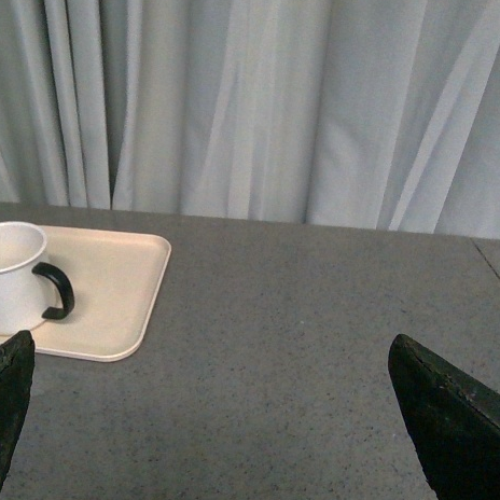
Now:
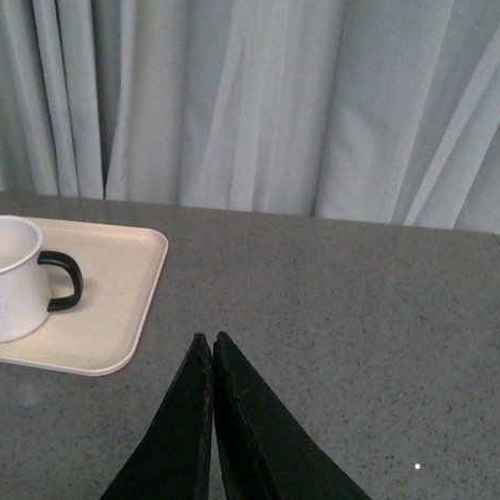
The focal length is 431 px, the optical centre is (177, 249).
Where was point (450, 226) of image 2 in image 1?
[431, 231]
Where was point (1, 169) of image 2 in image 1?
[15, 183]
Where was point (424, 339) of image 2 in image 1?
[403, 330]
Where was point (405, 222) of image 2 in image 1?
[390, 227]
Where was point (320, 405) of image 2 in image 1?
[308, 385]
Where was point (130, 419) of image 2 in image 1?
[139, 398]
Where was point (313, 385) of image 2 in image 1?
[302, 368]
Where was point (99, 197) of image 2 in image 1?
[106, 207]
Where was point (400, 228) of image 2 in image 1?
[384, 233]
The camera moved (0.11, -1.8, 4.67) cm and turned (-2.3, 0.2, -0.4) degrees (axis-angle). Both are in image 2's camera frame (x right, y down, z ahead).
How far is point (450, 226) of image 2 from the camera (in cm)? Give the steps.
Same point in image 1: (431, 231)
Lens distortion: small
Corrected for the turn = (431, 231) rotated by (2.3, -0.2, 0.4) degrees = (430, 215)
Shift in x = 430 − 450 = -20 px
Pixels from centre = 430 − 177 = 253 px
Depth = (focal length × move right − pixels from centre × move ahead) ÷ shift = (431 × 0.11 − 253 × 4.67) ÷ (-20) = (47.41 − 1181.51) ÷ (-20) = -1134.1 ÷ (-20) = 56.7 cm
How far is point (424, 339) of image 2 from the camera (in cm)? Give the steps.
Same point in image 1: (403, 330)
Lens distortion: small
Corrected for the turn = (403, 330) rotated by (2.3, -0.2, 0.4) degrees = (399, 314)
Shift in x = 399 − 424 = -25 px
Pixels from centre = 399 − 177 = 222 px
Depth = (focal length × move right − pixels from centre × move ahead) ÷ shift = (431 × 0.11 − 222 × 4.67) ÷ (-25) = (47.41 − 1036.74) ÷ (-25) = -989.33 ÷ (-25) = 39.6 cm
